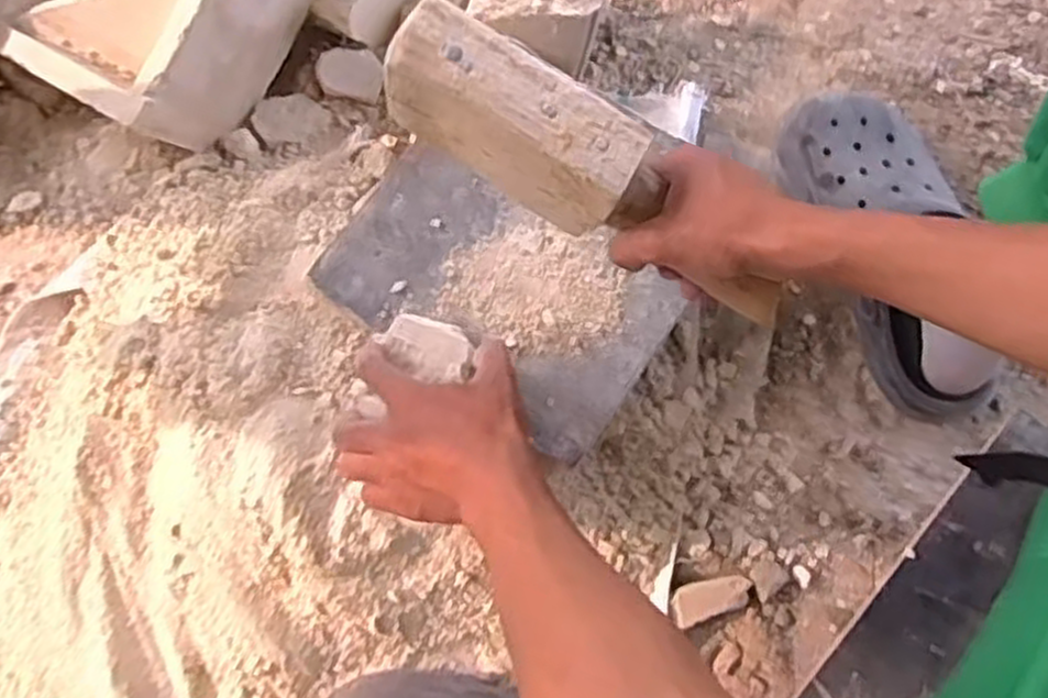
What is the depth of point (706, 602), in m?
0.617
